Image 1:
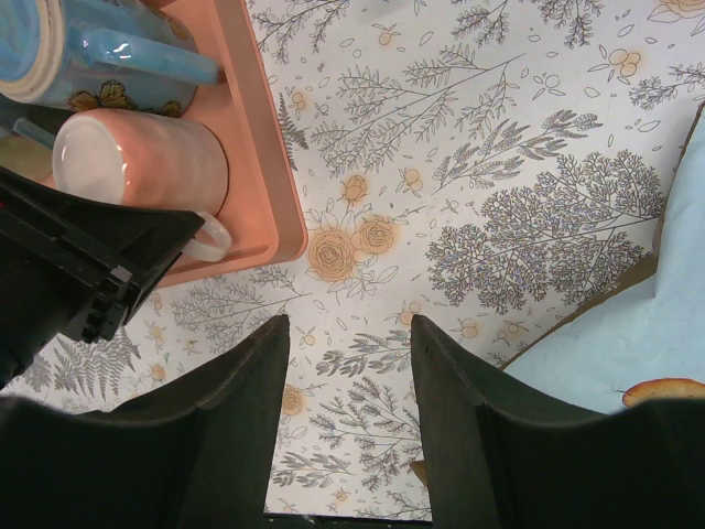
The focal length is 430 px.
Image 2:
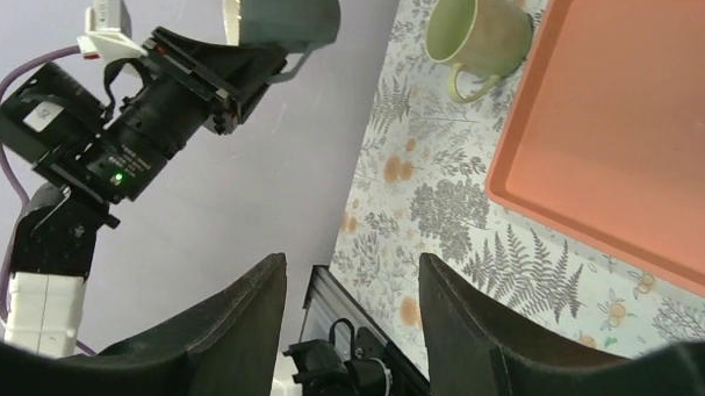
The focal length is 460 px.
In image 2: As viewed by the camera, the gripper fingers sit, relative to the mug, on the left.
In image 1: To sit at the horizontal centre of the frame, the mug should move right.
